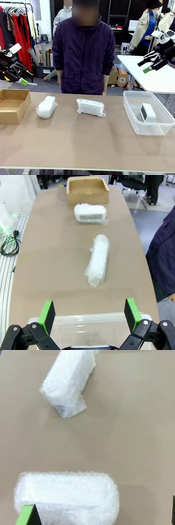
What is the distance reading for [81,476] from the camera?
1.153ft

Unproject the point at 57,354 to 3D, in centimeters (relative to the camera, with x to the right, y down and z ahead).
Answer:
(-7.9, -21.1, 59.6)

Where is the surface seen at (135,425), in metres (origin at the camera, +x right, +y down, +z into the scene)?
(0.094, -0.024, 0.470)

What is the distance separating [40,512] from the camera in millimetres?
333

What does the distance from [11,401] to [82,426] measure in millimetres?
185

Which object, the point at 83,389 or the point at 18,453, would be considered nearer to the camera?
the point at 18,453

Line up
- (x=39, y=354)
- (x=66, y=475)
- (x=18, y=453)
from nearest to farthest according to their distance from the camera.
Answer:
(x=66, y=475) < (x=18, y=453) < (x=39, y=354)

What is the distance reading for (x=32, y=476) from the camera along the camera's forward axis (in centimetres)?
35.8

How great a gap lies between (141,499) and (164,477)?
0.187 feet

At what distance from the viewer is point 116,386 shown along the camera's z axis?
0.523 metres

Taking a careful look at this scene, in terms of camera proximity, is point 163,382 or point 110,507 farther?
point 163,382

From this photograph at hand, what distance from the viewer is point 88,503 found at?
12.64 inches

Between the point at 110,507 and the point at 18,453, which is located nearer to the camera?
the point at 110,507

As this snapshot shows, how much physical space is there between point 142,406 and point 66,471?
0.667 feet

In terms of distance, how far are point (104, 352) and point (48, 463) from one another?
311 millimetres

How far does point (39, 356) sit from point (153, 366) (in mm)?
288

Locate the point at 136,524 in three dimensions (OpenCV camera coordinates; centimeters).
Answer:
(7.9, 14.3, 37.9)

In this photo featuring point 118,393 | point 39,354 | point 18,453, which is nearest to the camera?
point 18,453

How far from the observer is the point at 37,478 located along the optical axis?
0.354m

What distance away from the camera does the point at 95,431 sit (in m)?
0.473

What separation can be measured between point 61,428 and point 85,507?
206 mm

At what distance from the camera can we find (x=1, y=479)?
444 millimetres

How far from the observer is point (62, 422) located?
1.612ft
